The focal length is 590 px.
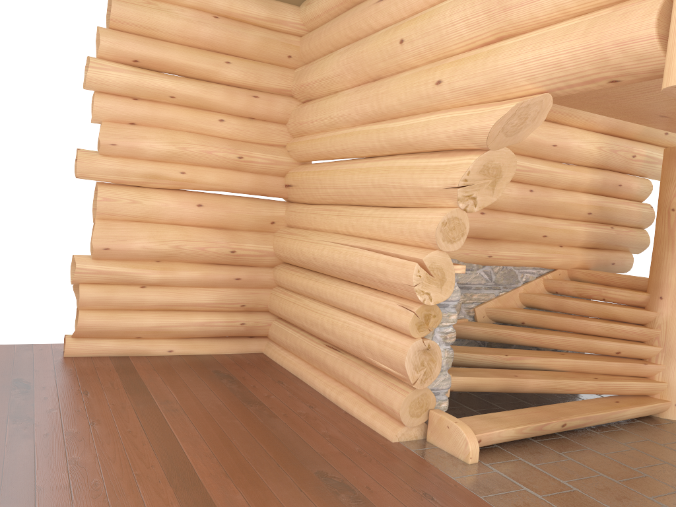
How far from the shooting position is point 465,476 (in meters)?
4.33

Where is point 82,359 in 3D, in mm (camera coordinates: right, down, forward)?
(-2828, 1171, 6473)

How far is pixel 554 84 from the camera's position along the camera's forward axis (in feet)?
12.2

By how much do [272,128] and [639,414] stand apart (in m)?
5.20

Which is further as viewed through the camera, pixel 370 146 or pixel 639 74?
pixel 370 146

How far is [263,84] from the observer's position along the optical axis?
7.13 metres

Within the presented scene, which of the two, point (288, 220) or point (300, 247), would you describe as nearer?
point (300, 247)

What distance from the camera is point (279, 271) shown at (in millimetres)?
7362

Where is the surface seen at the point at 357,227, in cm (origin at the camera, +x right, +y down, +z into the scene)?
(19, -26, 586)

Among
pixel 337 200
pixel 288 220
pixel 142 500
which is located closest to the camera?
pixel 142 500

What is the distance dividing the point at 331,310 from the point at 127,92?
329 centimetres

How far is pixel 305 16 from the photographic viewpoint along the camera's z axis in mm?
7130

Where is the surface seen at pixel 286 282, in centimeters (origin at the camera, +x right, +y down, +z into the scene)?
(-62, 35, 711)

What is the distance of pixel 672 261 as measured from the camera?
6258 millimetres

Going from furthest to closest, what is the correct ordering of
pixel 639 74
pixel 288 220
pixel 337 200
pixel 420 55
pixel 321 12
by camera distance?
pixel 288 220 > pixel 321 12 > pixel 337 200 > pixel 420 55 > pixel 639 74

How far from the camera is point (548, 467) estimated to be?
465cm

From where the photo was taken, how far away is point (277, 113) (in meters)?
7.22

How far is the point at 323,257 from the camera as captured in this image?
19.9ft

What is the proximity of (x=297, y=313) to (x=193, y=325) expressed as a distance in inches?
52.5

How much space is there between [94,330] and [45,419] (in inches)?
78.1

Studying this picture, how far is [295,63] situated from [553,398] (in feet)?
16.6

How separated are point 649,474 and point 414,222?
276 centimetres

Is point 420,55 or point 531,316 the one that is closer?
point 420,55
